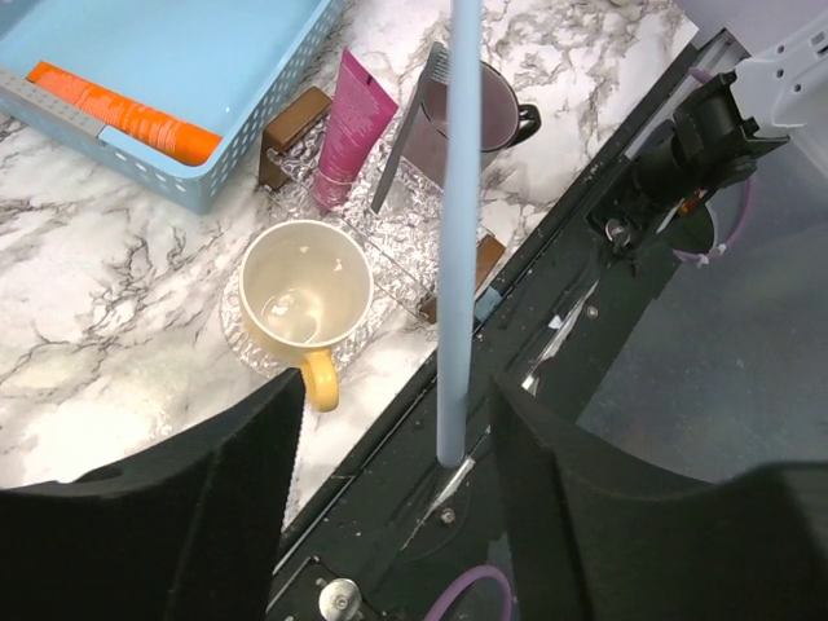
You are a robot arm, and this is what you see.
- L/R of the orange tube located at (188, 142) w.r.t. gripper: left
- the yellow mug located at (305, 278) sideways correction (inches): 3.1 left
- the tray located at (216, 64) forward distance from tips along the gripper's axis (inches): 14.4
- fingertip distance (the toothbrush located at (458, 227)) (inches): 2.1
